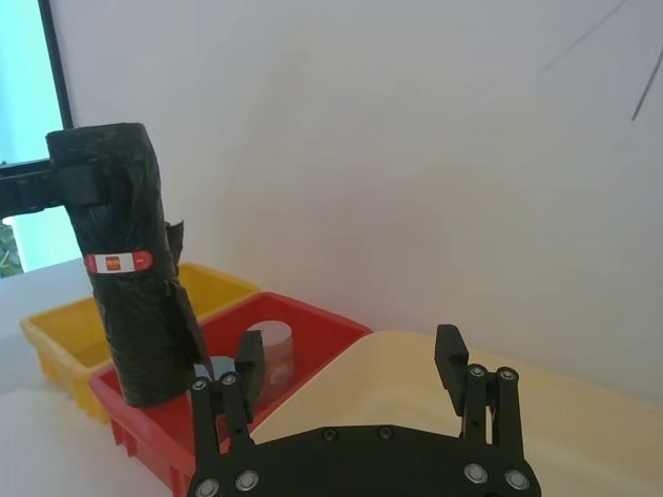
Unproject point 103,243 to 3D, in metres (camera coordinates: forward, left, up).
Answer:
(0.218, 0.121, 0.003)

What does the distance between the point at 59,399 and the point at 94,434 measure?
84mm

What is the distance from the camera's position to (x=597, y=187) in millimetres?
370

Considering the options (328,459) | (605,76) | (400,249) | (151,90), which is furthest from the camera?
(151,90)

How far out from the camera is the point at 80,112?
92.3cm

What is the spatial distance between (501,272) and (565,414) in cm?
14.6

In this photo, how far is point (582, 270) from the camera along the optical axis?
15.57 inches

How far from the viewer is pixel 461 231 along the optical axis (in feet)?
1.50

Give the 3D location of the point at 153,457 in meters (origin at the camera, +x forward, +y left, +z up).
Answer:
(0.360, 0.155, -0.183)

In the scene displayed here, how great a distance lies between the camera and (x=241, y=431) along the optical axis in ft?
0.43

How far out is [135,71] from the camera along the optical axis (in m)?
0.76

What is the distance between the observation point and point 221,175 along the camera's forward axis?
0.68m

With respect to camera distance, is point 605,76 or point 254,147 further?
point 254,147

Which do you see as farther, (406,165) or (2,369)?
(2,369)

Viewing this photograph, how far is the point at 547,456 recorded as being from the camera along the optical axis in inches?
15.33

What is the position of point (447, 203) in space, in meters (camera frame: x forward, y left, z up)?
(0.459, -0.128, 0.050)

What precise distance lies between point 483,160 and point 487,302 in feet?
0.51

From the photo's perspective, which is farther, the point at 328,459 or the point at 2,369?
the point at 2,369

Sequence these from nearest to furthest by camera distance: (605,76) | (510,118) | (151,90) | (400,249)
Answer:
(605,76) < (510,118) < (400,249) < (151,90)

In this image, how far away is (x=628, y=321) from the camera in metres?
0.38

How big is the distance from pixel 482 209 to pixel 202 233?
0.51m

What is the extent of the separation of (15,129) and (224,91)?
105.9 centimetres

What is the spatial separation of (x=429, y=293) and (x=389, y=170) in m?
0.15
